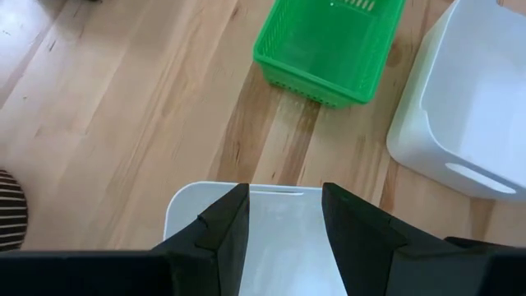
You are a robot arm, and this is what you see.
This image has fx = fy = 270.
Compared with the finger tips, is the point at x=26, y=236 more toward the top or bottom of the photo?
bottom
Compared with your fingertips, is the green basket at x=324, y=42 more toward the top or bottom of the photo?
top
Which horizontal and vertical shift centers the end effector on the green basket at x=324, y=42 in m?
0.058 m to the right and 0.068 m up
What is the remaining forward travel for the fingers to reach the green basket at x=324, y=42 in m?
0.236 m
